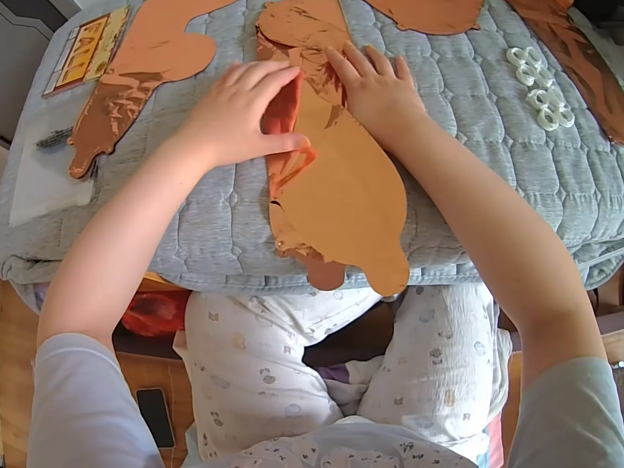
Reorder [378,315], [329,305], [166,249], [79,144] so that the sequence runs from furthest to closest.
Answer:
[378,315], [329,305], [79,144], [166,249]

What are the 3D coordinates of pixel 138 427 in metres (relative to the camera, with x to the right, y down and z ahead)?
(-0.144, 0.172, 0.243)

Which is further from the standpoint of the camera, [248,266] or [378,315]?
[378,315]

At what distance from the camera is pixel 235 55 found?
0.437 metres

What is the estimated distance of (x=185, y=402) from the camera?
0.659m

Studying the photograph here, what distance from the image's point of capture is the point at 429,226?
0.355 metres

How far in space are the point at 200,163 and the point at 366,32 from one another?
29.7cm

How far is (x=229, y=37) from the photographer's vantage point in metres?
0.447

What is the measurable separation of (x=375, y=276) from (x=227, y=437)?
0.358 metres

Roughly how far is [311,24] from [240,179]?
0.854 ft

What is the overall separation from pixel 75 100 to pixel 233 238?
39.0cm

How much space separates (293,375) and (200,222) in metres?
0.291

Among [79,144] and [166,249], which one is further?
[79,144]

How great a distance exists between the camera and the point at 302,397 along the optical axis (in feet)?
1.649

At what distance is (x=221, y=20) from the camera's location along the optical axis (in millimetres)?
461

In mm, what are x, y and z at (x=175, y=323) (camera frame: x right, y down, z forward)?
(-253, 170, 606)

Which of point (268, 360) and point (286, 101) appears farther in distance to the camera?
point (268, 360)

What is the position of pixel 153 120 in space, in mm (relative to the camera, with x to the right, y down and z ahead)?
(-210, -158, 423)

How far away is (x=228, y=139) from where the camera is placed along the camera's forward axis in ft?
1.121

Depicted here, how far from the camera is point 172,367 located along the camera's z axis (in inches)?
25.70

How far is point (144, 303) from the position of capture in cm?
66.0

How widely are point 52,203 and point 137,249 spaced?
0.229m

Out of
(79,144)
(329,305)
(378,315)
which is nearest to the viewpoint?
(79,144)
